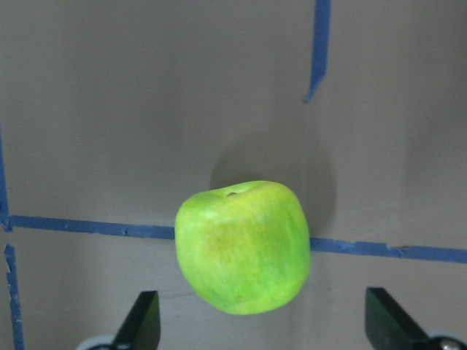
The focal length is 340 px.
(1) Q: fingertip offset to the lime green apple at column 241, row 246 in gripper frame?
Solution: Left 0.008 m, up 0.015 m, forward 0.028 m
